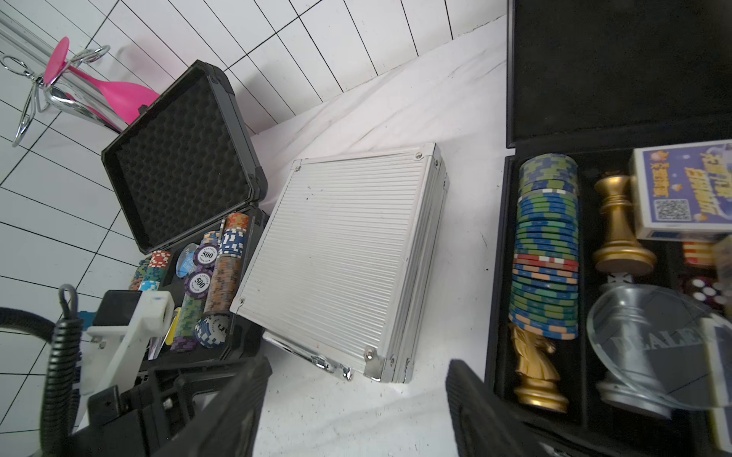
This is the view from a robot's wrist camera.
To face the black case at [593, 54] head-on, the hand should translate 18.1cm right and 11.2cm up.
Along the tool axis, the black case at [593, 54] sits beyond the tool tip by 17.1cm.
